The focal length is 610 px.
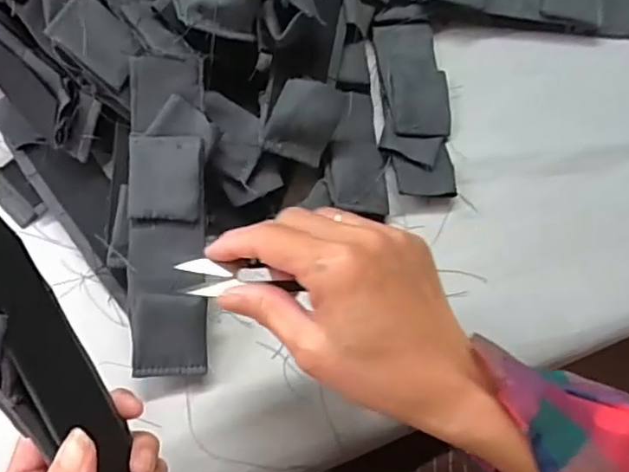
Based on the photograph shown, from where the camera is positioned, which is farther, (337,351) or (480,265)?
(480,265)

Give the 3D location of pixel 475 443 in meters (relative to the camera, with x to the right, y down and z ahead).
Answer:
(0.069, 0.089, 0.260)

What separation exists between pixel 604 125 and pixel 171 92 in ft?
1.078

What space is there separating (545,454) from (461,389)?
43 millimetres

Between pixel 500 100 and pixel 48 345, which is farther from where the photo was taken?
pixel 500 100

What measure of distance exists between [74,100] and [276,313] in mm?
208

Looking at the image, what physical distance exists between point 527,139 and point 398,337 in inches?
10.32

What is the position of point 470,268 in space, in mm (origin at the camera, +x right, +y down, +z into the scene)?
(110, 23, 430)

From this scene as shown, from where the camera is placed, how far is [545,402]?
0.270 metres

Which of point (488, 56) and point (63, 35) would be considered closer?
point (63, 35)

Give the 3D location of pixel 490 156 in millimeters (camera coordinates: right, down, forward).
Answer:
(131, -59, 454)

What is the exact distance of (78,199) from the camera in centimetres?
41.6

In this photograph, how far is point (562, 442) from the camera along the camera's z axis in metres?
0.259

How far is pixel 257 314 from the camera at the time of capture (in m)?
0.289

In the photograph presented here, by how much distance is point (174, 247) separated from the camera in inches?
15.05

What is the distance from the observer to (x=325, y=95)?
404mm

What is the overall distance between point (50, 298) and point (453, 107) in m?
0.320

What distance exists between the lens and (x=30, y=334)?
0.871ft

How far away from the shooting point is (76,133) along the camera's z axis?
39.4 centimetres

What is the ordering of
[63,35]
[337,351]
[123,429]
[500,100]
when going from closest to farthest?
[337,351], [123,429], [63,35], [500,100]

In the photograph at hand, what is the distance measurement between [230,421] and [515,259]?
8.82 inches

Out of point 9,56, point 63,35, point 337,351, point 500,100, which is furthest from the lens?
point 500,100

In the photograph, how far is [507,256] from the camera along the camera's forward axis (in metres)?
0.427
